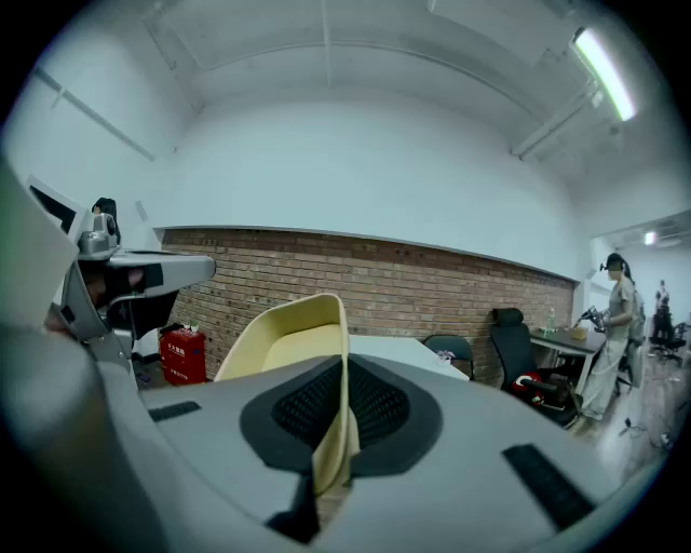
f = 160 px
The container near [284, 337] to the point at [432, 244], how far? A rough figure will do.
Around 110 centimetres.

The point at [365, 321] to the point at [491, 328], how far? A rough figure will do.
Around 110 centimetres.

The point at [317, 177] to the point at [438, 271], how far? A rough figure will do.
Around 111 centimetres.

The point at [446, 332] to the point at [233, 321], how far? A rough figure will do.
Around 165 centimetres.

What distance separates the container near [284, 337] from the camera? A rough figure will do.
Around 18 centimetres.

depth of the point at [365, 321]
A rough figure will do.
Around 111 centimetres.

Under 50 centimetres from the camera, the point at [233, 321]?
No.

